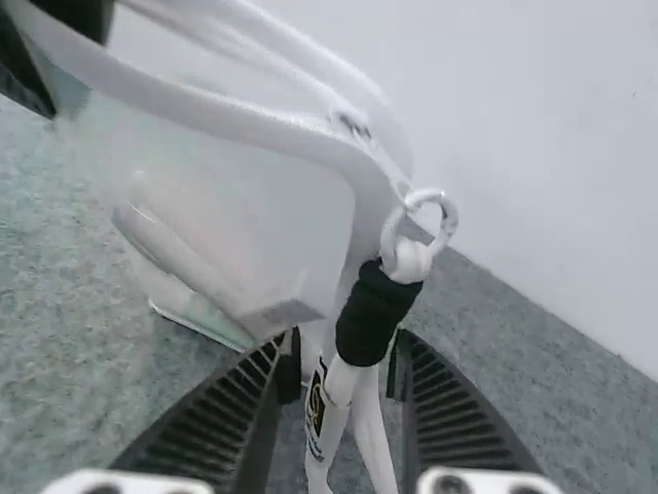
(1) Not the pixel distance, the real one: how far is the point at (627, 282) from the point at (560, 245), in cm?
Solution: 5.5 cm
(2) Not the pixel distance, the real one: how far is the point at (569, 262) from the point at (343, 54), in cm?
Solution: 29.2 cm
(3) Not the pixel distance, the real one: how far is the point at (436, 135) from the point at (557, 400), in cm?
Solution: 24.3 cm
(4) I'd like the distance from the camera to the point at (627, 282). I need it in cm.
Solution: 36.1 cm
